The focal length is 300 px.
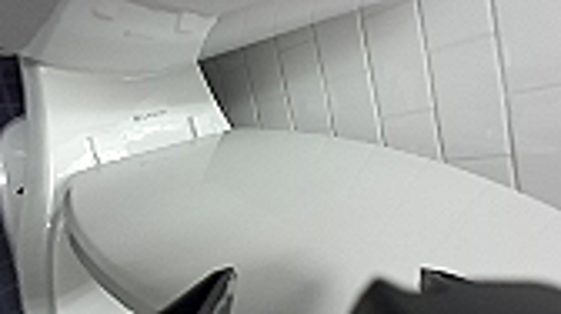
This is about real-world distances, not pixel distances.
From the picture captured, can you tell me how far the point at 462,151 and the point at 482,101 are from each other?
55 millimetres

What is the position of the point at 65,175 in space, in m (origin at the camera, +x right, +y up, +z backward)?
(-0.225, -0.011, -0.316)

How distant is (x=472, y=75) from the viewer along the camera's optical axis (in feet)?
1.01

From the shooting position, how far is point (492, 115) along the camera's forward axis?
0.30 m

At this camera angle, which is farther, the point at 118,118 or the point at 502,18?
the point at 118,118

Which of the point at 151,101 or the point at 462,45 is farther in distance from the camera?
the point at 151,101

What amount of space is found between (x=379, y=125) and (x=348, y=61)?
10.2cm

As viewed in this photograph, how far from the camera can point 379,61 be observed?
1.203 feet

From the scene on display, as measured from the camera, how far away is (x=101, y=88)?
0.36 meters

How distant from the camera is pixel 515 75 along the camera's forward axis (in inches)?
11.40

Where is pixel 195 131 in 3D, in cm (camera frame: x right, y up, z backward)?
(-12.2, 5.0, -45.0)

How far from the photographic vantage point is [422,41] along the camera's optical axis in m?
0.33

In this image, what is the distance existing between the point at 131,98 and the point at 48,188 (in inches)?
5.84

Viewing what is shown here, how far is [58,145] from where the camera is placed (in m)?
0.32

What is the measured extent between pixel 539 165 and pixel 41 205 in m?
0.50

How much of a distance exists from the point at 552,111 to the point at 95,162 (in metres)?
0.48

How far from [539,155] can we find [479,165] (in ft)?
0.16

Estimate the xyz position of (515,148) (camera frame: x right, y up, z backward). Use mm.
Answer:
(242, 16, -297)

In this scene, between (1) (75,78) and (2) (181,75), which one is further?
(2) (181,75)

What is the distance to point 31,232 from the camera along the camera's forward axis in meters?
0.30

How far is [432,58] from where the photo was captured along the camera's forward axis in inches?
12.97
